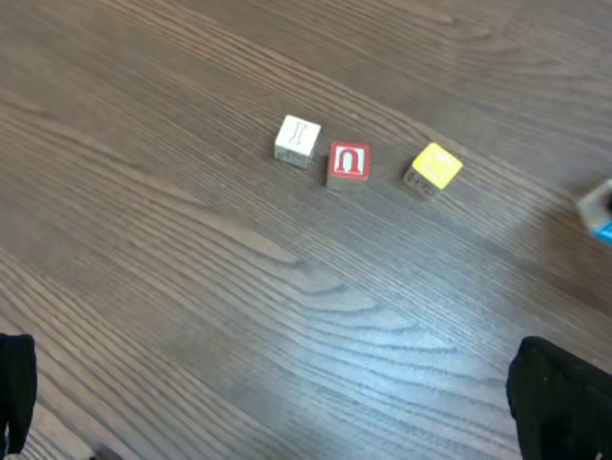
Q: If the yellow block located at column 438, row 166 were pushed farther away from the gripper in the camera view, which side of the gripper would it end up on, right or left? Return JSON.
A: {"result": "right"}
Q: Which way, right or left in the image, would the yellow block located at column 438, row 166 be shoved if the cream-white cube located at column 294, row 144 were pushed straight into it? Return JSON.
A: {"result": "right"}
